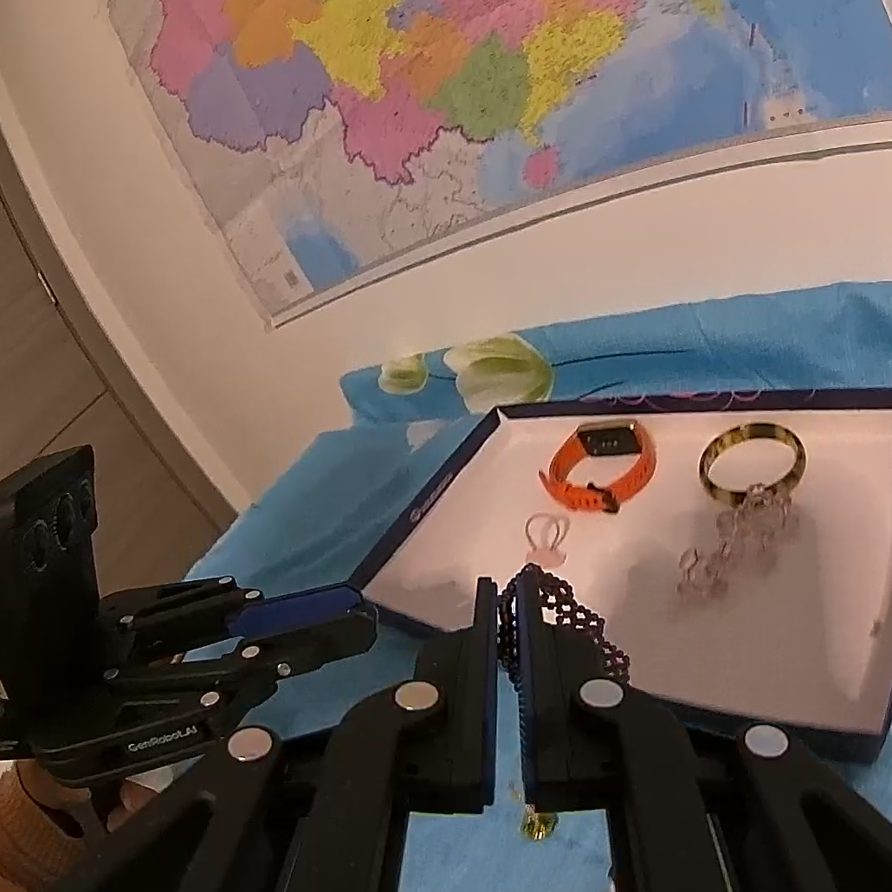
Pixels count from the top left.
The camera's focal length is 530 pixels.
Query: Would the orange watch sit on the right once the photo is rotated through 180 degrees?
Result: no
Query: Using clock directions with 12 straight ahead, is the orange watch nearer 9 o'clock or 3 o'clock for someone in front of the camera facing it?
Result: 9 o'clock
